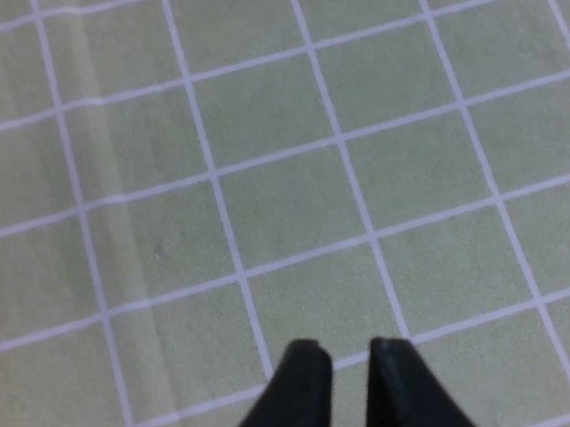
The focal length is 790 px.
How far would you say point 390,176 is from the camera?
28.8cm

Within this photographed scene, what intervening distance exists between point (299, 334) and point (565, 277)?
0.10 meters

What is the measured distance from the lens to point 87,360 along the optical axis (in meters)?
0.27

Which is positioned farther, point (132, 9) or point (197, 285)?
point (132, 9)

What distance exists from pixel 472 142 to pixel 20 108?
0.552ft

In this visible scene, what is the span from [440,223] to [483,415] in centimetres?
6.8

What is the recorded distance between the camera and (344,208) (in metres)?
0.28

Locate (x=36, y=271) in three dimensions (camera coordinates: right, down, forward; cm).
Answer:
(-8.6, 2.0, 28.2)

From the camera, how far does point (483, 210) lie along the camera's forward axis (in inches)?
11.15

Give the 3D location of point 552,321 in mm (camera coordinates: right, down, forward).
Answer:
(93, 38, 271)

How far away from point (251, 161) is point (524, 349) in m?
0.12

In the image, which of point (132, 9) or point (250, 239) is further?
point (132, 9)

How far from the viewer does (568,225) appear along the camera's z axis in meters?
0.28

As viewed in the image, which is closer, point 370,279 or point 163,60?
point 370,279

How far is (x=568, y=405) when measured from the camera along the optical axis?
26.3 cm

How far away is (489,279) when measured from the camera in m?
0.28

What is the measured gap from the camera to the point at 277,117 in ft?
0.97

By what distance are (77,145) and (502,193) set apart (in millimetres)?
157

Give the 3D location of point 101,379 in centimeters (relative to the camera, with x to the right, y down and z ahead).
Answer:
(-6.1, 5.6, 27.1)

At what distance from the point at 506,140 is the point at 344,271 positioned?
3.11 inches

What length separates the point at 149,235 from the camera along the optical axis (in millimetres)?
284
